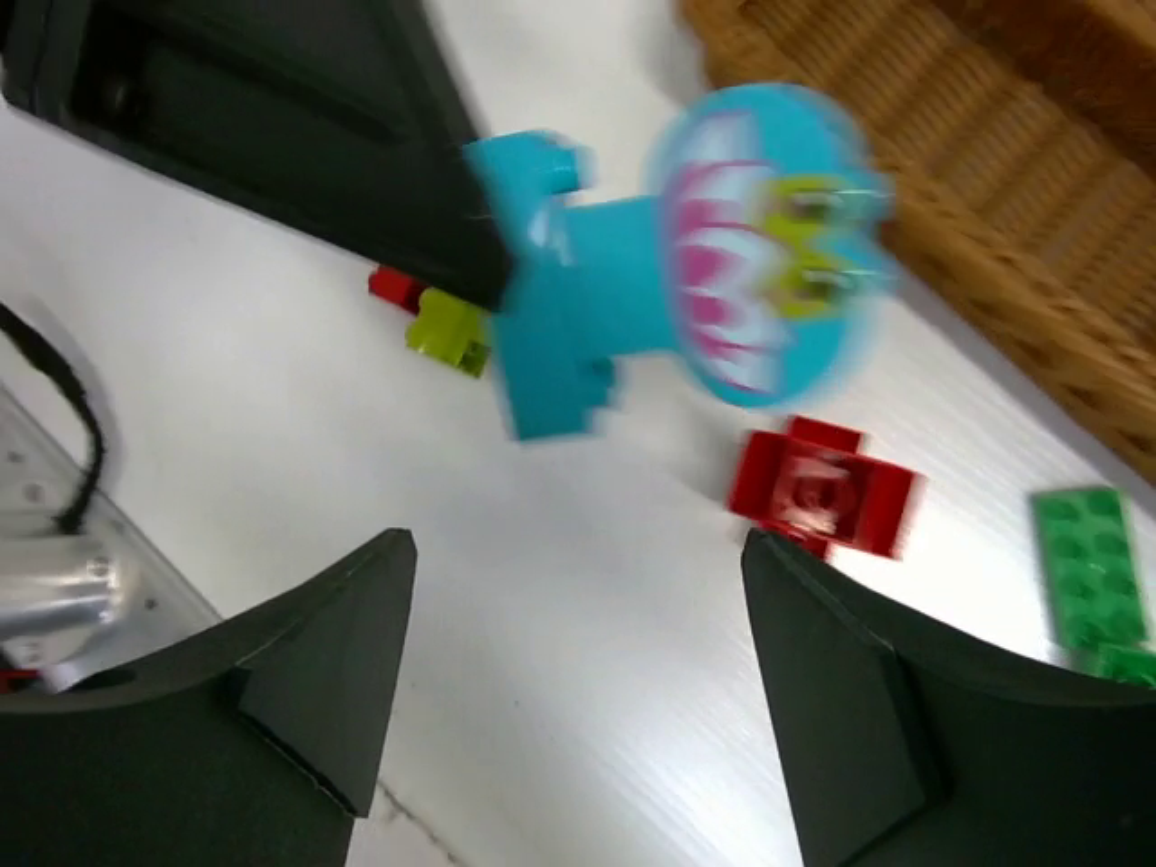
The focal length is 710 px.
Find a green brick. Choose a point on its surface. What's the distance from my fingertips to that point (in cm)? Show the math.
Where the fingertips would meet: pixel (577, 545), depth ≈ 14.9 cm
Green brick: pixel (1081, 524), depth ≈ 29.2 cm
Ahead = object depth − fingertip depth = 29.2 − 14.9 = 14.3 cm
Right of the fingertips ≈ 20.6 cm
Down from the fingertips ≈ 1.3 cm
Total distance = √(ahead² + right² + down²) = √(14.3² + 20.6² + 1.3²) = 25.1 cm
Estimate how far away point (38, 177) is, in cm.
42.7
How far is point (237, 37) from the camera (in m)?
0.124
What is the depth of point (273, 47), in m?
0.126
